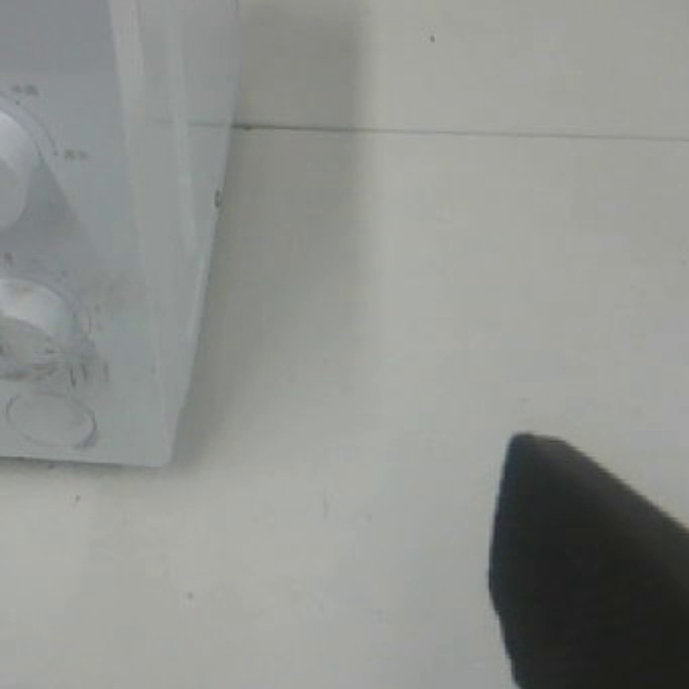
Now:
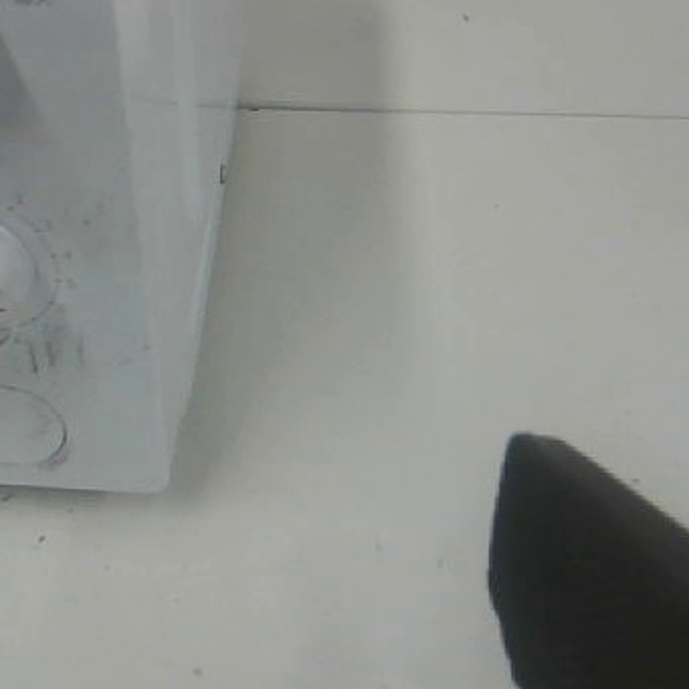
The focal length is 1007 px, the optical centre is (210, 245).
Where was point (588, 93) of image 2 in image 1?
[529, 117]
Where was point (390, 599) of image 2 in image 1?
[335, 544]
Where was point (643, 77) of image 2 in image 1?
[577, 101]
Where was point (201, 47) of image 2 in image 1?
[197, 122]
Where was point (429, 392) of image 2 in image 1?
[375, 384]
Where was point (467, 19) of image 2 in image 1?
[433, 41]
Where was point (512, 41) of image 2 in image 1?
[470, 64]
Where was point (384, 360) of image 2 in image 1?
[342, 357]
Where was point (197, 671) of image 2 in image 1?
[192, 595]
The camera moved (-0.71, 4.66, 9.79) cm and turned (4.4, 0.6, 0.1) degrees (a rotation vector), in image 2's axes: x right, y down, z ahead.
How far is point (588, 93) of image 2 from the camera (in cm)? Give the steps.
In image 1: (529, 117)
Lens distortion: small
With the camera's turn undone = (529, 117) rotated by (-4.4, -0.6, -0.1) degrees = (515, 195)
Disparity in y = 195 − 93 = 102 px
Pixels from centre = 195 − 245 = -50 px
Depth = (focal length × move down − pixels from centre × move ahead) / disparity = (1007 × 4.66 − (-50) × 9.79) / 102 = (4692.62 − (-489.5)) / 102 = 5182.12 / 102 = 50.8 cm
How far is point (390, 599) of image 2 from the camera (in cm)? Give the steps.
In image 1: (335, 544)
Lens distortion: small
With the camera's turn undone = (335, 544) rotated by (-4.4, -0.6, -0.1) degrees = (328, 630)
Disparity in x = 328 − 390 = -62 px
Pixels from centre = 328 − 210 = 118 px
Depth = (focal length × move right − pixels from centre × move ahead) / disparity = (1007 × (-0.71) − 118 × 9.79) / (-62) = (-714.97 − 1155.22) / (-62) = -1870.19 / (-62) = 30.2 cm
